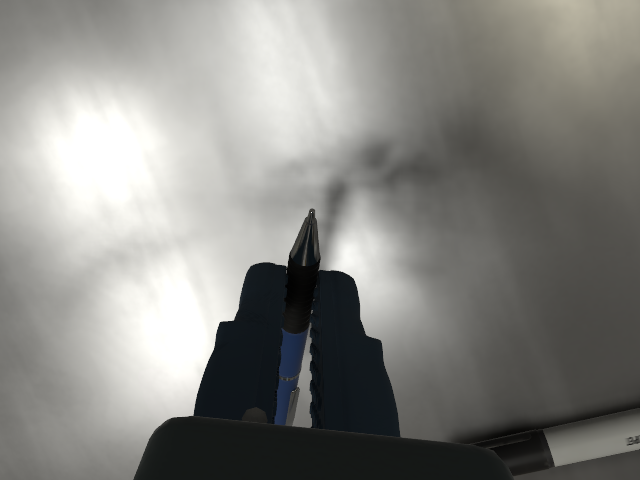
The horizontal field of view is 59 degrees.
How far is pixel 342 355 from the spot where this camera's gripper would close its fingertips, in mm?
49

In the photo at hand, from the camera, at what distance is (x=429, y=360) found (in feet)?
0.886

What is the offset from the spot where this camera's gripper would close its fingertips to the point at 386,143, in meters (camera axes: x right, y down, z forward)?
(0.035, -0.057, 0.075)

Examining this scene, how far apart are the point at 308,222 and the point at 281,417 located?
0.371ft

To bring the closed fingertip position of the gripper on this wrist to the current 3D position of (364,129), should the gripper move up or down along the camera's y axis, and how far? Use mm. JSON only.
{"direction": "up", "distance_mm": 63}

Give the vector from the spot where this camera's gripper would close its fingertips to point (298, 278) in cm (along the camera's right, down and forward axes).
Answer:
(0.0, -0.5, -0.9)

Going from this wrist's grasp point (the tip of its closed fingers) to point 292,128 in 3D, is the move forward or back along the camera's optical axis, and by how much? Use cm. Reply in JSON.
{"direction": "forward", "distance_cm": 7.8}

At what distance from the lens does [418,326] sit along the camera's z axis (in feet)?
0.872

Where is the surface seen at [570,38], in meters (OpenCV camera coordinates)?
(0.099, -0.080, 0.222)

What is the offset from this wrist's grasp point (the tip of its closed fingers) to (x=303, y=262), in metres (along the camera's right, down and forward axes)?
(0.002, -0.010, -0.014)

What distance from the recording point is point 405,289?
0.856 feet

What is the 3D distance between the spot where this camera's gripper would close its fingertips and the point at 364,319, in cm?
10.6

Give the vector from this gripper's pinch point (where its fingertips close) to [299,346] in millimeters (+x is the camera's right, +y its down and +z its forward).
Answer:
(-1, 20, 19)

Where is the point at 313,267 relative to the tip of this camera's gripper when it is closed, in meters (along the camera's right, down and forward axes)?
(0.004, -0.008, -0.012)

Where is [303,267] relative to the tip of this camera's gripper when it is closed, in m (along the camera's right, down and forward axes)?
(0.002, -0.008, -0.013)

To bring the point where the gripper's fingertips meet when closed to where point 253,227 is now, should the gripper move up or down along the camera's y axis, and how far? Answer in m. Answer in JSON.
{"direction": "up", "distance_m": 0.021}

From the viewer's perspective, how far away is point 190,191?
259 millimetres

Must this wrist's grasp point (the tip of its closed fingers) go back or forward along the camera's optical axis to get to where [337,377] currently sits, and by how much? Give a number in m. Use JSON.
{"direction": "back", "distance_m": 0.054}
